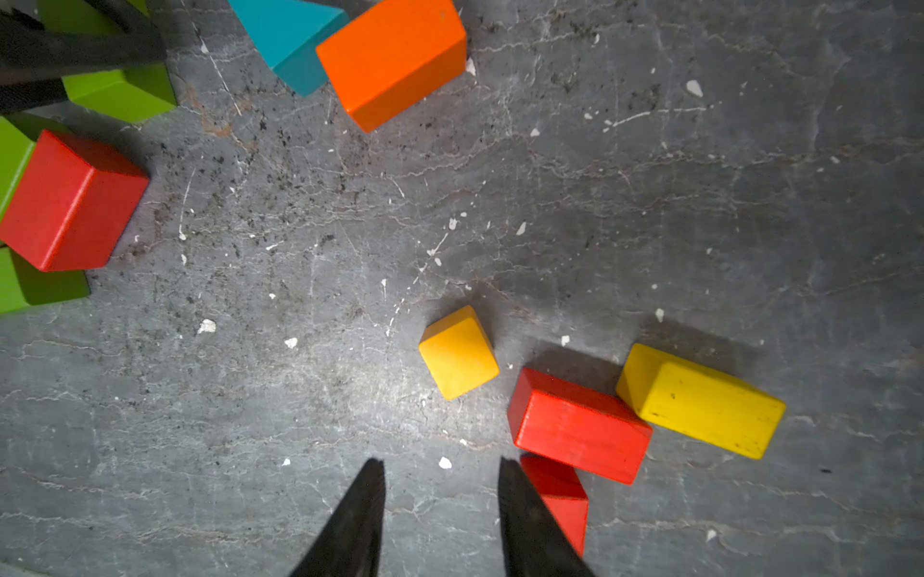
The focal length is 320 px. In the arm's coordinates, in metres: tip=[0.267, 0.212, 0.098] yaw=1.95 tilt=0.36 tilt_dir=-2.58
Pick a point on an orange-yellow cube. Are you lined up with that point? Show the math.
Orange-yellow cube: pixel (458, 352)
Spot straight below the gripper: (459, 388)
Offset right in the image ~ 0.000 m
Offset up in the image ~ 0.016 m
Image right, in the arm's axes = (cos(yaw), sin(yaw)) = (cos(1.95), sin(1.95)) = (-0.370, 0.929)
Image up, in the arm's axes = (-sin(yaw), cos(yaw)) = (-0.929, -0.370)
Move = offset right * image right + offset up * image up = 0.000 * (-0.370, 0.929) + 0.016 * (-0.929, -0.370) = (-0.015, -0.006) m
Goal = tip + move = (0.267, 0.212) + (-0.015, -0.006) = (0.252, 0.206) m
Length of the move = sqrt((-0.015)**2 + (-0.006)**2) = 0.016 m
Lined up (within 0.02 m)? 0.016 < 0.02, so yes
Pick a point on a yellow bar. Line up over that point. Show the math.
Yellow bar: pixel (700, 399)
Spot straight below the gripper: (459, 388)
Offset right in the image ~ 0.112 m
Offset up in the image ~ -0.003 m
Image right, in the arm's axes = (cos(yaw), sin(yaw)) = (cos(1.95), sin(1.95)) = (-0.370, 0.929)
Image up, in the arm's axes = (-sin(yaw), cos(yaw)) = (-0.929, -0.370)
Move = offset right * image right + offset up * image up = 0.112 * (-0.370, 0.929) + (-0.003) * (-0.929, -0.370) = (-0.039, 0.105) m
Goal = tip + move = (0.267, 0.212) + (-0.039, 0.105) = (0.228, 0.317) m
Length of the move = sqrt((-0.039)**2 + 0.105**2) = 0.112 m
Lined up before the move (within 0.02 m)? 0.112 >= 0.02, so no
